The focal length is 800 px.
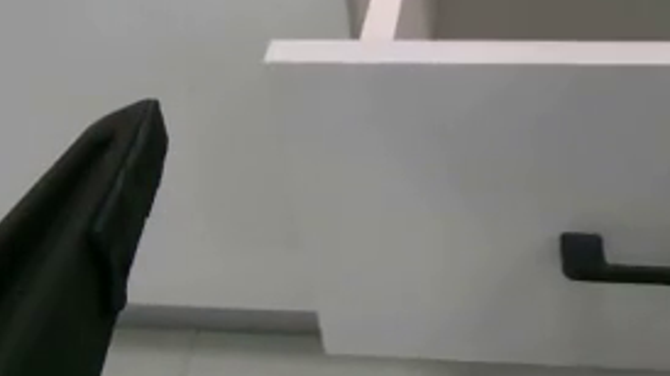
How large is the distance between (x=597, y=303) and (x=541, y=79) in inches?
5.83

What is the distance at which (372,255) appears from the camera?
41.3 centimetres

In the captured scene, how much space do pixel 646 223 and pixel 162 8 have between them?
36.9 cm

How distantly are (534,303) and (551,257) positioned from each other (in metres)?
0.04

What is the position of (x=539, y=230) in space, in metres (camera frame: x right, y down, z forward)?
(0.100, 0.021, 0.384)

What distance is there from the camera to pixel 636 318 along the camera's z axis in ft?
1.37

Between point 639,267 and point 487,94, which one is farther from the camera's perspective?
point 639,267

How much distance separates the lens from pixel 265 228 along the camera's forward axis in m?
0.71

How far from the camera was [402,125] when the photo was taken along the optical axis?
1.159 ft

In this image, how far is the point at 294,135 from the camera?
1.200ft

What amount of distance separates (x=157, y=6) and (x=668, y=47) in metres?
0.38

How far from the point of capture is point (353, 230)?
1.317ft

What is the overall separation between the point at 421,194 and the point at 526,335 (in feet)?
0.40

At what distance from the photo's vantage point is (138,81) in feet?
2.05

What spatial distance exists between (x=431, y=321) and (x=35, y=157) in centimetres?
40.7

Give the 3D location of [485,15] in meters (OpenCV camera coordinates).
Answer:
(0.127, -0.145, 0.666)

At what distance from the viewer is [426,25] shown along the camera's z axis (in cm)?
57.3

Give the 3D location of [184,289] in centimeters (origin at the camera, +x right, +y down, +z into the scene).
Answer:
(-14.1, 9.7, 78.3)

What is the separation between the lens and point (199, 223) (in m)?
0.72
